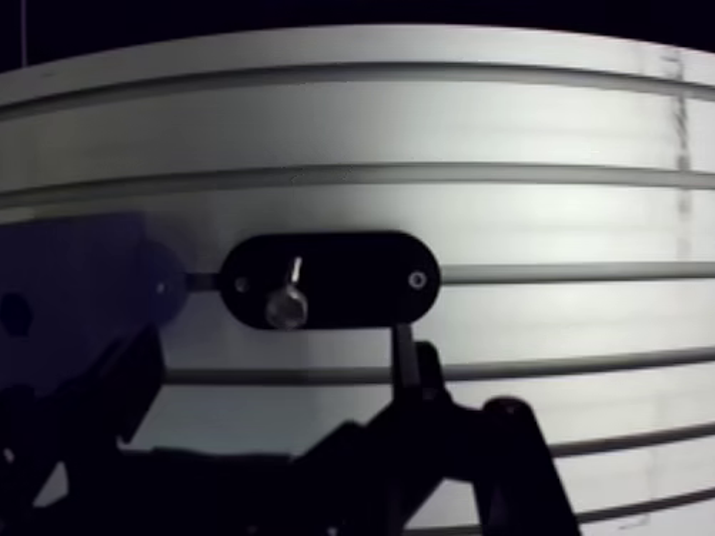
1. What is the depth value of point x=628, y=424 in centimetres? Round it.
27
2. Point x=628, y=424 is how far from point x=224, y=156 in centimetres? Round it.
26
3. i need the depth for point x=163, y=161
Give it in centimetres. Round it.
26
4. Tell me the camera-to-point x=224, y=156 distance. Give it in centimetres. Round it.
26
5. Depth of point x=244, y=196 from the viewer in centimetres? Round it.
26
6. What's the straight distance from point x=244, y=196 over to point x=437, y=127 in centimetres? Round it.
10
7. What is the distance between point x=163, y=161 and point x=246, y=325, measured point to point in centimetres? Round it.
9
